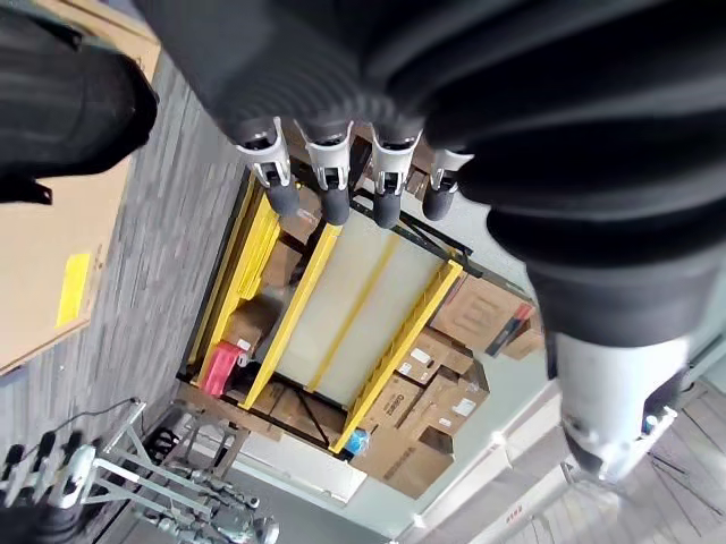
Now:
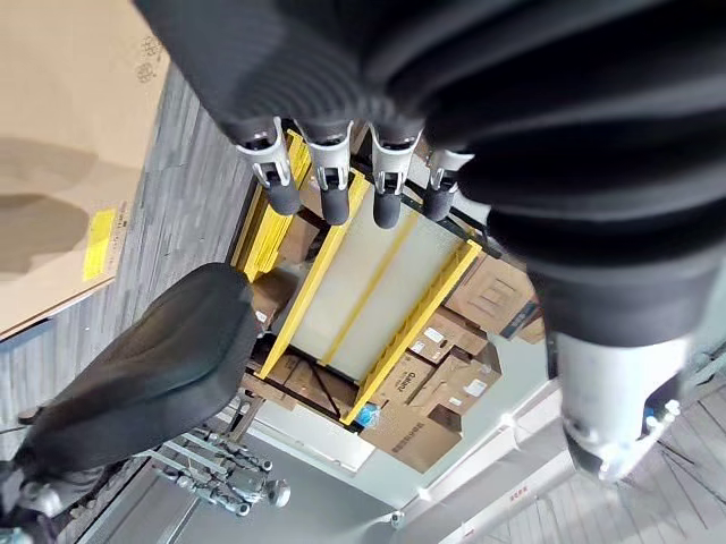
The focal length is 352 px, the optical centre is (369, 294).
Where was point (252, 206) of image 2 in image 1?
[232, 238]
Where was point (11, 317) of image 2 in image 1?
out of view
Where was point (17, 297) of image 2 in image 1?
out of view
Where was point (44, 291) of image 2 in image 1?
[15, 341]
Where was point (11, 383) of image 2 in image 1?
out of view
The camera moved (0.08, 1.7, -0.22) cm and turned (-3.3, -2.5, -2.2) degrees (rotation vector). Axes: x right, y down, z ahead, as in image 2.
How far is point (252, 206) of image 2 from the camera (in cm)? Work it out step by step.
In image 1: (232, 238)
Lens distortion: small
Corrected for the turn = (232, 238) rotated by (3.3, 2.5, 2.2) degrees = (251, 213)
Disparity in y = 213 − 206 = 7 px, too small to triangulate
Depth ≈ 215.3 cm
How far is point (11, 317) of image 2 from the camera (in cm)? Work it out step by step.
In image 1: out of view, so can't triangulate
Depth ≈ 39.6 cm
